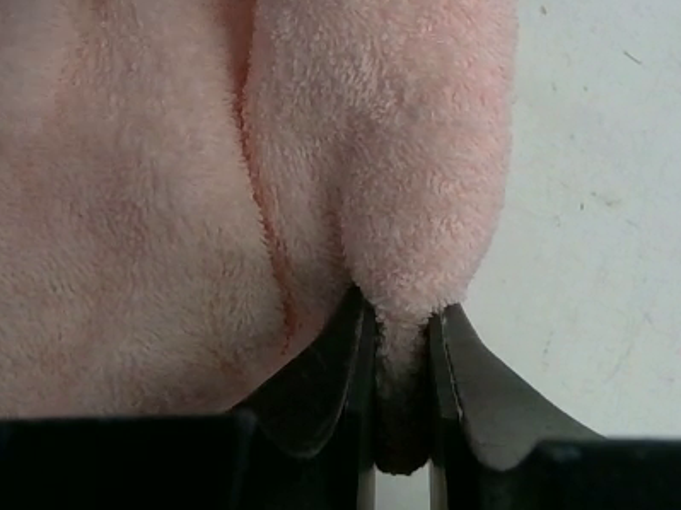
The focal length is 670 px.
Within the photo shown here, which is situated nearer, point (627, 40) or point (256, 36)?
point (256, 36)

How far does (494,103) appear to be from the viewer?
12.8cm

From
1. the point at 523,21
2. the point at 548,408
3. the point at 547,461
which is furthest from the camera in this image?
the point at 523,21

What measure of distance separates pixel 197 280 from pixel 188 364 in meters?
0.017

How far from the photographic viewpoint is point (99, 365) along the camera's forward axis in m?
0.134

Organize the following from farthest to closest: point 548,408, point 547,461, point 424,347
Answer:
point 424,347, point 548,408, point 547,461

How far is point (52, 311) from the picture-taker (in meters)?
0.132

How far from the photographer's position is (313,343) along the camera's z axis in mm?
110

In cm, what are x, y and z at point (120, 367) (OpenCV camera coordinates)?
(-4.2, 2.2, 13.5)

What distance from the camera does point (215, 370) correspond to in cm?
13.9

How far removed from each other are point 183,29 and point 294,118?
32 millimetres

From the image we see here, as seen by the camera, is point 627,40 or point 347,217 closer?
point 347,217

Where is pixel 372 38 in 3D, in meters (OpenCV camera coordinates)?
(0.006, -0.041, 0.125)

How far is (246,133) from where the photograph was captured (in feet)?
0.460

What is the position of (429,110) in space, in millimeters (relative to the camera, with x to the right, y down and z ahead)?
(17, -27, 124)

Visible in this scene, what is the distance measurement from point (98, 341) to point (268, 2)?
74 mm

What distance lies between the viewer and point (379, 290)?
123 millimetres

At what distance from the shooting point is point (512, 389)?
89mm

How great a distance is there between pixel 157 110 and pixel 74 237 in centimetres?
3.0

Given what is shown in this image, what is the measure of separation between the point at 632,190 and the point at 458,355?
0.168m

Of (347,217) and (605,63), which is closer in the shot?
(347,217)

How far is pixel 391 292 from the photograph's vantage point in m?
0.122

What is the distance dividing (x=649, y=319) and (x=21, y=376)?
0.672 ft
